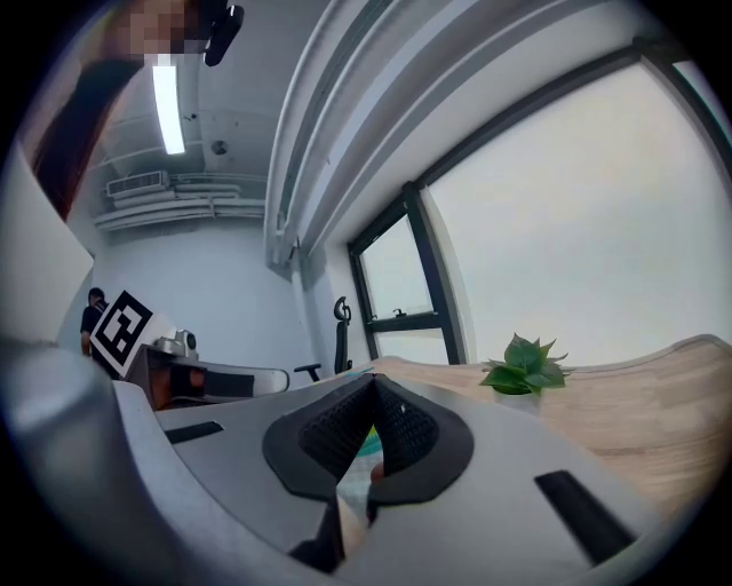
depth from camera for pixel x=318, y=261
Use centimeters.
around 185.2 cm

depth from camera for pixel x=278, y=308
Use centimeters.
around 217.7 cm

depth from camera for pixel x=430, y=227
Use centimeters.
around 99.4 cm

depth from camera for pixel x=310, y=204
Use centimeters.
around 129.5 cm

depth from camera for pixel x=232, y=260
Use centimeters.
around 198.6 cm

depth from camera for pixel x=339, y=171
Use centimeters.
around 107.2 cm

